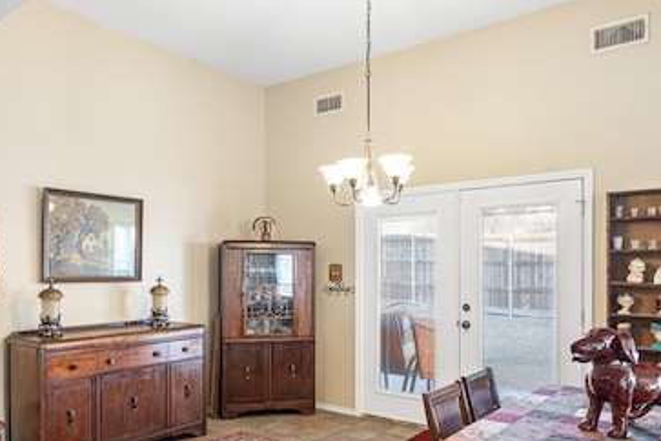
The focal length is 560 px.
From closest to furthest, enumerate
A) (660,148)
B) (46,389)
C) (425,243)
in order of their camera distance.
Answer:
(46,389) < (660,148) < (425,243)

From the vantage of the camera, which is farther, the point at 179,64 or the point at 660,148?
the point at 179,64

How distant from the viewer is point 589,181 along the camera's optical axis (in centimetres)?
424

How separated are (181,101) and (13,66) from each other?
1570 mm

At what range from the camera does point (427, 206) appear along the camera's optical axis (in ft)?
16.4

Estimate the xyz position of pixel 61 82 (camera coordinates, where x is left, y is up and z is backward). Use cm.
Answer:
(206, 103, -417)

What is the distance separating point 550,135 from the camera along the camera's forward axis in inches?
176

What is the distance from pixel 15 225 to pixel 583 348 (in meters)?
3.65

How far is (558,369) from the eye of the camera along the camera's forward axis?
4265mm

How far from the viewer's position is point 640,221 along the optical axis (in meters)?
4.05

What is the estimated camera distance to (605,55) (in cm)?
430

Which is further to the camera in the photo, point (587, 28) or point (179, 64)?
point (179, 64)

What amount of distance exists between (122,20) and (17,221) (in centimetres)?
180

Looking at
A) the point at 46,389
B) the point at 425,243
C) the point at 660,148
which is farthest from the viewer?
the point at 425,243

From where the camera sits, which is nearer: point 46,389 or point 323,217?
point 46,389

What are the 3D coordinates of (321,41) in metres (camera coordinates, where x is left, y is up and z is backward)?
(0.10, 1.53, -4.98)

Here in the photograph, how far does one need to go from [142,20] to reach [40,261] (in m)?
2.05

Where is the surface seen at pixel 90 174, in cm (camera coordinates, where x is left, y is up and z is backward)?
(193, 36, -433)

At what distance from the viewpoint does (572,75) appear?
14.5ft

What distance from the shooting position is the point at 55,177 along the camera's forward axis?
4084 mm

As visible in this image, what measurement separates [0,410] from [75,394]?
2.10 ft

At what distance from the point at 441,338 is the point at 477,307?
0.43 m

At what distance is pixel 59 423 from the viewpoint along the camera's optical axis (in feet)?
11.2
